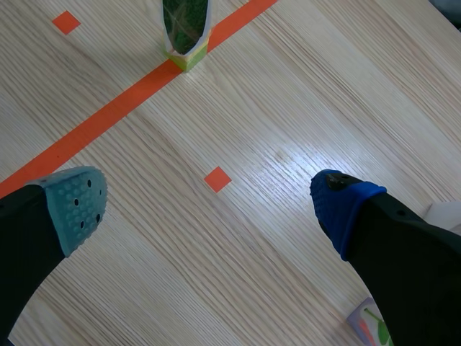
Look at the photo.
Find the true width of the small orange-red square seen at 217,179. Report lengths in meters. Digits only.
0.020

